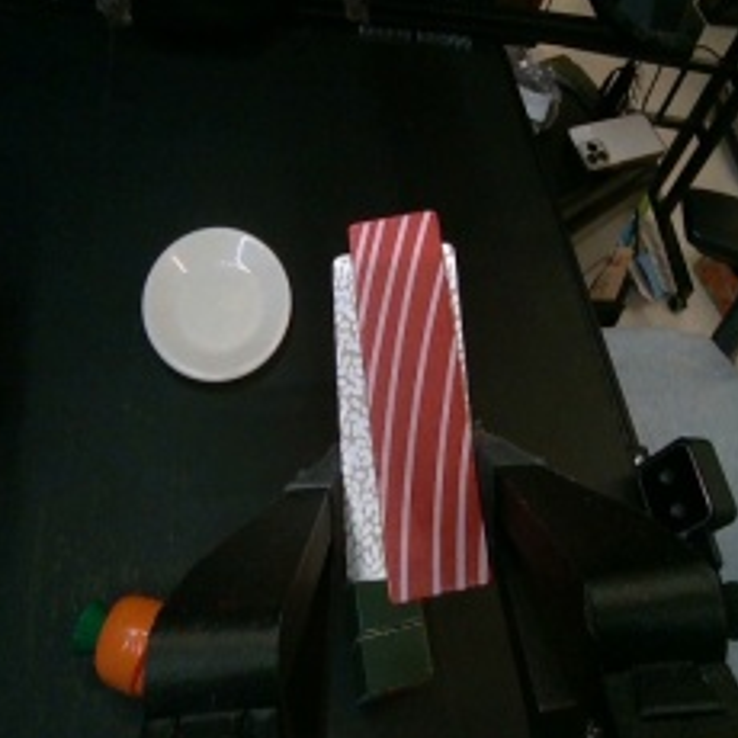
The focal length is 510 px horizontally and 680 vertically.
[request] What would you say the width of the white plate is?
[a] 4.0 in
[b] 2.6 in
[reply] a
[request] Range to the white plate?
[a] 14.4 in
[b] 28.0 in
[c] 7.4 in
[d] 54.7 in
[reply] a
